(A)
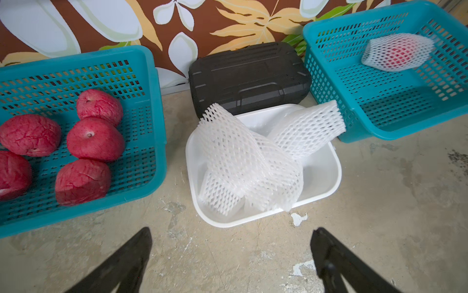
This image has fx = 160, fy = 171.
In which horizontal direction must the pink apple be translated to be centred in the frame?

right

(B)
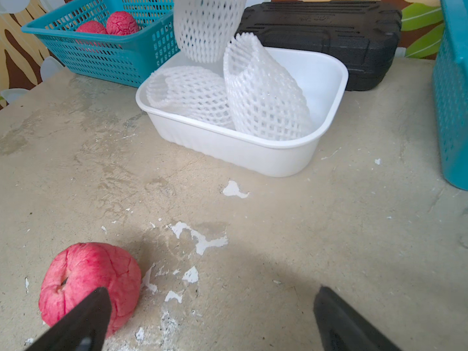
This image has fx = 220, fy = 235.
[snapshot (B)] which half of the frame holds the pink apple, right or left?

left

